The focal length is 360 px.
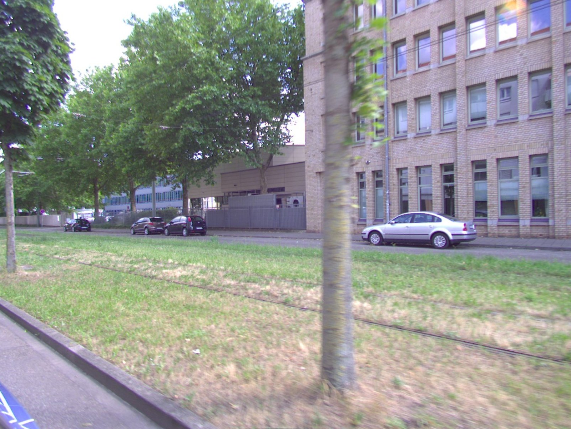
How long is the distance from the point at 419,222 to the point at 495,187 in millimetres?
4963

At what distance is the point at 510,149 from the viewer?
53.0ft

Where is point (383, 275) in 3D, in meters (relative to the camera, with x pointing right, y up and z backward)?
(2.11, -1.26, -7.70)

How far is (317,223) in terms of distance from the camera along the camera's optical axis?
23054mm

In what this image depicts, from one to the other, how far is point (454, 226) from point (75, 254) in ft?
49.8

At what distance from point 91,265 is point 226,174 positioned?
918 inches

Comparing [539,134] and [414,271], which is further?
[539,134]

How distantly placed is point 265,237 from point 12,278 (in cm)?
1540

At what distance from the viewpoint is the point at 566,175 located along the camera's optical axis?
1455 inches

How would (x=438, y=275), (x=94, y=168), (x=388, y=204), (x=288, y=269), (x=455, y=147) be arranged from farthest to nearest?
(x=94, y=168) > (x=388, y=204) > (x=455, y=147) > (x=288, y=269) > (x=438, y=275)

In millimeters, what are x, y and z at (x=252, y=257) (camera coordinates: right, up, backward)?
(-1095, -1367, -11655)

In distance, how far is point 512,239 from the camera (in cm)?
1567

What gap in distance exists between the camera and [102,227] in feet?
147

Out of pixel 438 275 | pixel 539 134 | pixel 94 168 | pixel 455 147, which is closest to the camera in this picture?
pixel 438 275

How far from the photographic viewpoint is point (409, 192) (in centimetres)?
1913

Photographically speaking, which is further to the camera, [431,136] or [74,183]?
[74,183]

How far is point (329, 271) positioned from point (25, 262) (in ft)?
34.3

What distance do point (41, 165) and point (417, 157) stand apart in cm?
4611

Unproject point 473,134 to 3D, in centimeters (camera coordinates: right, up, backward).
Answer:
(895, 370, -1707)

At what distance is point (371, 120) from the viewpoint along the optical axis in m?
2.24

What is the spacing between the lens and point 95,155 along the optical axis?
3628 cm

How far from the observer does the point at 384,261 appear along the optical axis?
32.9 feet

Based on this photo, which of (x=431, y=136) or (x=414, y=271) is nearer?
(x=414, y=271)
